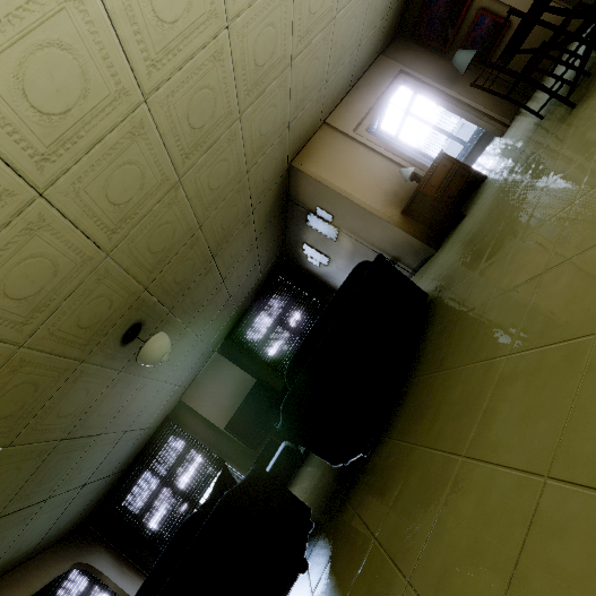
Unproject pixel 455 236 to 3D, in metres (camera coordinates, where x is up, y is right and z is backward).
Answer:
(0.85, 2.15, -4.87)

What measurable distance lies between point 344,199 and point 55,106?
14.4 feet

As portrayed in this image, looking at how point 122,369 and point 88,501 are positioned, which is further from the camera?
point 88,501

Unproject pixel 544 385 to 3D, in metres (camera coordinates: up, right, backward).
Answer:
(-0.31, 0.88, -1.29)

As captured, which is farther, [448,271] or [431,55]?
[431,55]

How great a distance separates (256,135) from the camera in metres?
4.41

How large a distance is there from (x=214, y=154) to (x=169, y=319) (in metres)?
2.60

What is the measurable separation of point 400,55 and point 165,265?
6139 millimetres

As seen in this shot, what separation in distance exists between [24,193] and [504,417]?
2.89 m

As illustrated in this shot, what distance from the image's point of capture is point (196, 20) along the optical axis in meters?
2.60

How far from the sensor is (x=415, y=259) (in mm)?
6157

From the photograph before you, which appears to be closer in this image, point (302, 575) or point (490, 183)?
point (302, 575)

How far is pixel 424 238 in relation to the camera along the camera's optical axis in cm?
566

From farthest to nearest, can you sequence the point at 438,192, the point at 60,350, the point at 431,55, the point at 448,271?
the point at 431,55, the point at 438,192, the point at 448,271, the point at 60,350

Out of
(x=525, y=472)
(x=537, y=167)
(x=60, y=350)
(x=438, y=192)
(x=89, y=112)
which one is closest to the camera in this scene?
(x=525, y=472)

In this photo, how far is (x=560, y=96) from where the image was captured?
3.05m

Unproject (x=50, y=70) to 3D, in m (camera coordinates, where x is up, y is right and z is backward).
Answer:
(1.27, -1.37, -1.97)

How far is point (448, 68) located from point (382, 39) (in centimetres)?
144

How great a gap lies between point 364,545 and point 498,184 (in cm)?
402

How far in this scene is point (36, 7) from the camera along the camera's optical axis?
174 centimetres

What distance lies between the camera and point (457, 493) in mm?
1416

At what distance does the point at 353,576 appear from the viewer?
1849mm

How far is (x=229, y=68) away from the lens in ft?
10.6
